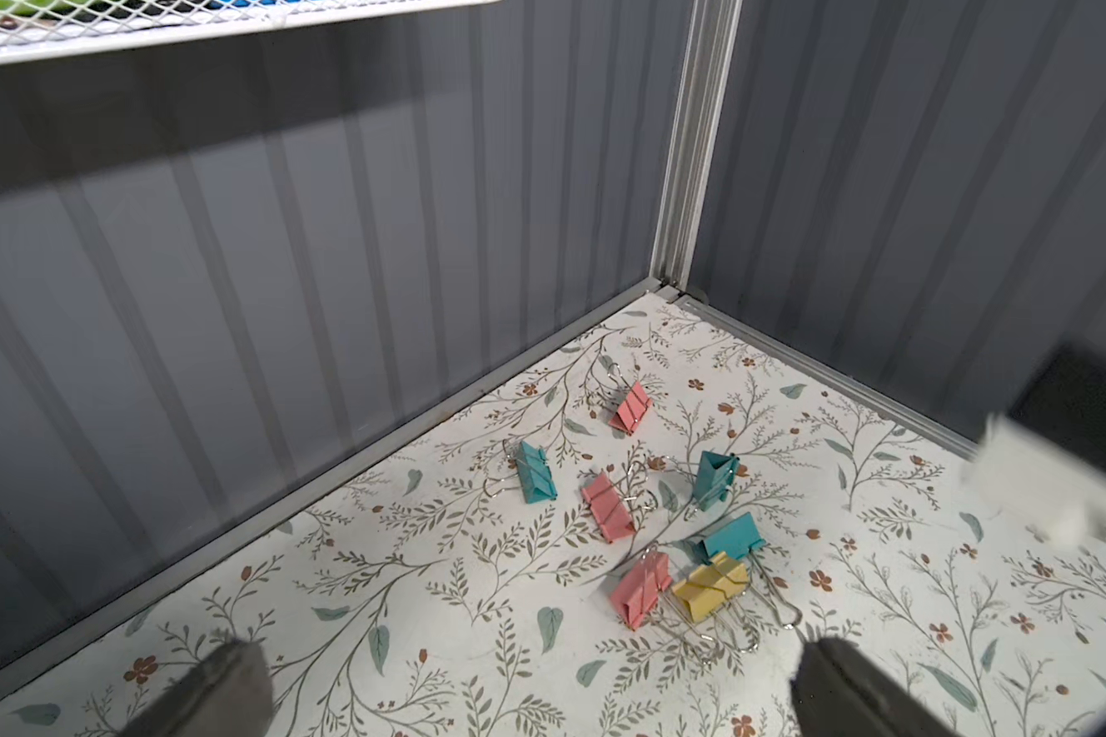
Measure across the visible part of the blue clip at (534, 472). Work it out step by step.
True size ≈ 4.9 cm
Opposite edges: (525, 442), (542, 500)
Apparent size = √((542 - 525)² + (500 - 442)²) = 60 px
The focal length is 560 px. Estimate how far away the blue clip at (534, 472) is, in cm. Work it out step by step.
Distance = focal length · true size / apparent size = 560 · 4.9 / 60 = 45.7 cm
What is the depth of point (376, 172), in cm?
42.5
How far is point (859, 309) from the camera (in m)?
0.623
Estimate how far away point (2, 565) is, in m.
0.365
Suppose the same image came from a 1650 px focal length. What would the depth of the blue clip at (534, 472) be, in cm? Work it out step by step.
Distance = focal length · true size / apparent size = 1650 · 4.9 / 60 = 134.8 cm
